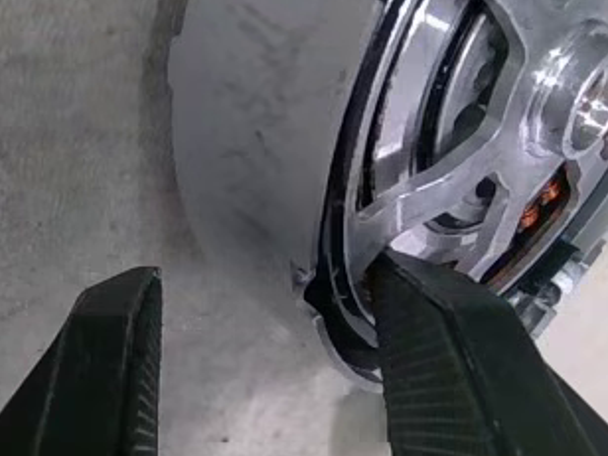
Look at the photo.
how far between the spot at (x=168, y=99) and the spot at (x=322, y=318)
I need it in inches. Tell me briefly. The spot at (x=168, y=99) and the spot at (x=322, y=318) sit about 1.5 inches from each other.
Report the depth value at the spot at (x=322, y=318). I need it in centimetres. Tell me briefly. The spot at (x=322, y=318) appears at a camera distance of 10.4 centimetres.
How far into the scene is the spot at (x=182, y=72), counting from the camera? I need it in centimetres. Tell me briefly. The spot at (x=182, y=72) lies at roughly 9.5 centimetres from the camera.
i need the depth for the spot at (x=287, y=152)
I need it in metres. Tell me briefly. In camera coordinates, the spot at (x=287, y=152) has a depth of 0.090 metres.
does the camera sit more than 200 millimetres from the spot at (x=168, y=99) no
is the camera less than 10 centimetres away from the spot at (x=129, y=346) yes
